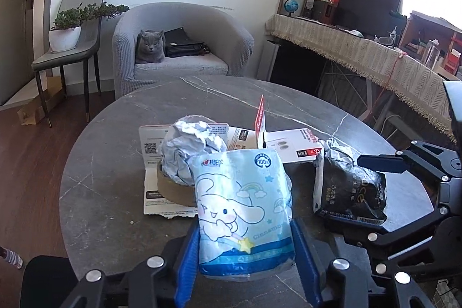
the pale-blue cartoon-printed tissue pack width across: 5.1 centimeters
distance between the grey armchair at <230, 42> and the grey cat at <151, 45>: 41.6 centimeters
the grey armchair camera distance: 102.2 centimeters
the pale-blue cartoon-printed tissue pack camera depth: 12.2 centimeters
